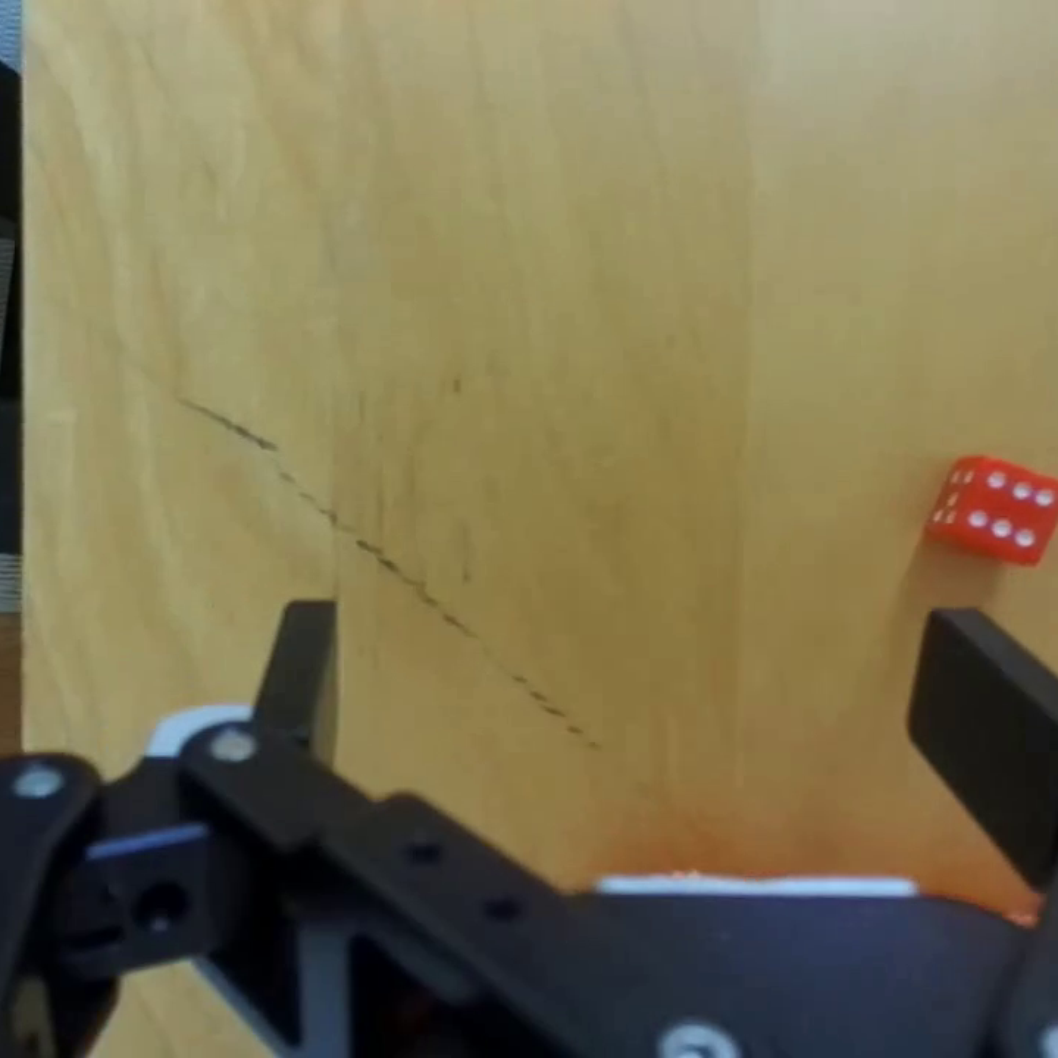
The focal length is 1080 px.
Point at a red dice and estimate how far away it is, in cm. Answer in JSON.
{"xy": [998, 510], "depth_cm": 18.3}
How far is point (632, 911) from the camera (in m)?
0.086
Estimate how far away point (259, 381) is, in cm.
21.4
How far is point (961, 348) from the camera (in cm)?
19.4
